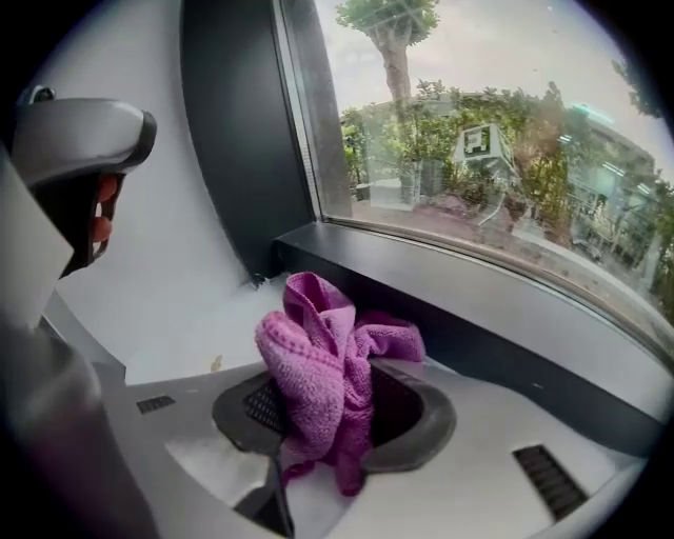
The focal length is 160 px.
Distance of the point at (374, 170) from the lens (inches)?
around 6.0 in
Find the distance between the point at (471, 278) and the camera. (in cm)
around 8.7 cm
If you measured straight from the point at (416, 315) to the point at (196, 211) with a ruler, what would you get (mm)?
around 245 mm
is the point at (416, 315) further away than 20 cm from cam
nope
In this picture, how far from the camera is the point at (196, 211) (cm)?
around 14.7 cm
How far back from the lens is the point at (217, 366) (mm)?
around 116 mm
